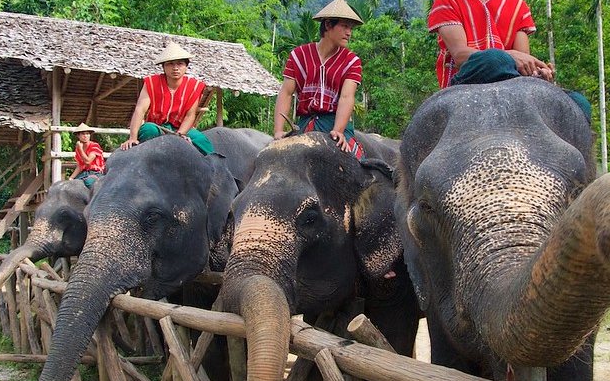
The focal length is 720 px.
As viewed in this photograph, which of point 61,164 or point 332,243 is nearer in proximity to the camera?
point 332,243

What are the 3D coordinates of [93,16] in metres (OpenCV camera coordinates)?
(-5.90, -4.86, 20.32)

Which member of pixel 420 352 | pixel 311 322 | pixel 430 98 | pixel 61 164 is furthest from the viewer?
pixel 61 164

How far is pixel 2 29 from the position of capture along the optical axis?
546 inches

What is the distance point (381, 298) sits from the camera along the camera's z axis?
14.1 feet

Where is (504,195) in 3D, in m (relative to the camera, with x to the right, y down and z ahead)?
(0.56, 0.01, 2.02)

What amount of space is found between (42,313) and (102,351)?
227cm

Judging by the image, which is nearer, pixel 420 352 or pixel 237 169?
pixel 237 169

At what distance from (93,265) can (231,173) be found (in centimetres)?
165

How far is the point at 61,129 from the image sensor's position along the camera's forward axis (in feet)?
43.9

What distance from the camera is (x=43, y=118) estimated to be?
45.0 ft

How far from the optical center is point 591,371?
2.81 metres

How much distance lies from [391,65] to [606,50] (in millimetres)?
8785

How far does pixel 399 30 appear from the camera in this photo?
22.9m

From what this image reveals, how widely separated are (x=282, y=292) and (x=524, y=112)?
4.47 ft

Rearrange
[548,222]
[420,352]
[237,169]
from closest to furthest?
[548,222] → [237,169] → [420,352]

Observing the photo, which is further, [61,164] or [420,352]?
[61,164]

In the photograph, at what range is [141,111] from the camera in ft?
19.0

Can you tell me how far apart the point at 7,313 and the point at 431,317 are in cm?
880

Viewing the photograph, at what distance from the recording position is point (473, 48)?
3.41m

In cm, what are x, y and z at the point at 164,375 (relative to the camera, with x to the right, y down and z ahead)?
(-79, 104, 411)

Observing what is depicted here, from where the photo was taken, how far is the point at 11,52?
12776 mm

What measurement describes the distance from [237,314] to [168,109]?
290 cm
